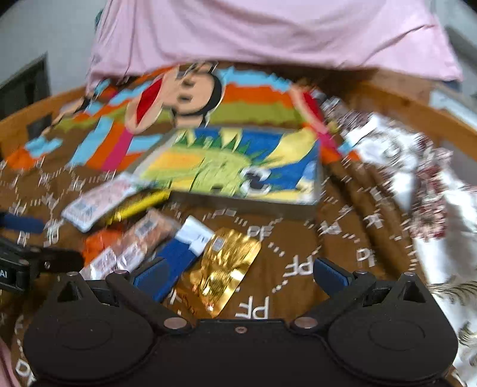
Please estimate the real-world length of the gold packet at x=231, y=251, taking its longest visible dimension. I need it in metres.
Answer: 0.084 m or so.
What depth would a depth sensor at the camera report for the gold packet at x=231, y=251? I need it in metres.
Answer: 0.237 m from the camera.
